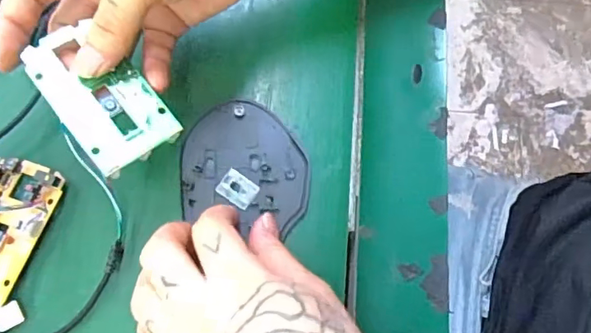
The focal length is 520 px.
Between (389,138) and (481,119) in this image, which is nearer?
(389,138)

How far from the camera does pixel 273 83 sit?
32.6 cm

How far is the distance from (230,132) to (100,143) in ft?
0.264

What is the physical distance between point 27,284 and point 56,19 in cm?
14.4

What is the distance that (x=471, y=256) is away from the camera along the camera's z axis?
0.416 metres

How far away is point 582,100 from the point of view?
3.792 ft

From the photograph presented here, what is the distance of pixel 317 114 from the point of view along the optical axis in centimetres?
31.9

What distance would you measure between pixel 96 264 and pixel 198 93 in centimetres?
11.5

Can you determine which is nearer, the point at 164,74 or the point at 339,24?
the point at 164,74

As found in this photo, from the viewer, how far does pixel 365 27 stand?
1.092 feet

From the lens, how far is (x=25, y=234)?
0.284m

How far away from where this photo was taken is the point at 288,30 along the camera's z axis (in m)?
0.346

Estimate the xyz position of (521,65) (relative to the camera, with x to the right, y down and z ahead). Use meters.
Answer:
(0.509, -0.227, 1.175)

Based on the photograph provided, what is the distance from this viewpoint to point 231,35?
13.37 inches

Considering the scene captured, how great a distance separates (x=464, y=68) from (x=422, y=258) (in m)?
0.971

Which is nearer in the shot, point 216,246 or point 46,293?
point 216,246

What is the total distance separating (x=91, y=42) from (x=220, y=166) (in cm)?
9.6

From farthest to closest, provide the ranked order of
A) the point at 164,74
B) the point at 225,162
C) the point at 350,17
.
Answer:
the point at 350,17
the point at 225,162
the point at 164,74

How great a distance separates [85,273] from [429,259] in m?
0.190

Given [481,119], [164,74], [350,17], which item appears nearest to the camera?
[164,74]

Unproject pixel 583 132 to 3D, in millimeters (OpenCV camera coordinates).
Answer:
(625, -74, 1135)

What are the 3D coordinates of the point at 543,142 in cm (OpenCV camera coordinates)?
(53.3, -5.2, 112.1)

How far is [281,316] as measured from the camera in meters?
0.208
